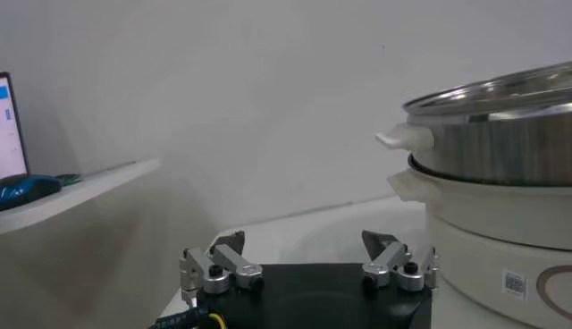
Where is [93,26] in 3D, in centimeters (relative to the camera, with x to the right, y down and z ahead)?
(-42.6, -31.5, 64.5)

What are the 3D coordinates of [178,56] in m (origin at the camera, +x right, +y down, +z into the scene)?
(-0.236, -0.246, 0.643)

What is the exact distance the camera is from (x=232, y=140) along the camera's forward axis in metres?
0.672

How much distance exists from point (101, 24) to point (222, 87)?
0.299 metres

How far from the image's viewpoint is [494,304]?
0.905ft

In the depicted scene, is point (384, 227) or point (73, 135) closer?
point (384, 227)

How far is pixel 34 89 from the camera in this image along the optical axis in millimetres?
688

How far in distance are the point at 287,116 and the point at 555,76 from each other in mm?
440

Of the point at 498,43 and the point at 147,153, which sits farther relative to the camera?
the point at 147,153

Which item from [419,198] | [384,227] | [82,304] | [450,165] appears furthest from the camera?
[82,304]

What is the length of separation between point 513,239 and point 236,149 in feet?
1.762

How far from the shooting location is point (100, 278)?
78.7cm

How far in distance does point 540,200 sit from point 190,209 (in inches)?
25.92

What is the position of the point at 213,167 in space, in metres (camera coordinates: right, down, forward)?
(-0.171, -0.004, 0.690)

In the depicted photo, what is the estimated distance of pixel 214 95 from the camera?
0.654 m

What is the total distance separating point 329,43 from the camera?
24.05 inches

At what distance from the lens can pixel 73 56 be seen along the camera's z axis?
66.3 cm

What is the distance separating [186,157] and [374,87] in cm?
45.1

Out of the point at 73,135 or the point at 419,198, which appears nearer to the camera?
the point at 419,198

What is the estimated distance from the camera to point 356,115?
0.636 meters

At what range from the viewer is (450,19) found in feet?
1.905

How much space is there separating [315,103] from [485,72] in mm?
348

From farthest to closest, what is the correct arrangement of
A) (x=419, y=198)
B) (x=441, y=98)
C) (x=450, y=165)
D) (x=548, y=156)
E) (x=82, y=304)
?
(x=82, y=304)
(x=441, y=98)
(x=419, y=198)
(x=450, y=165)
(x=548, y=156)
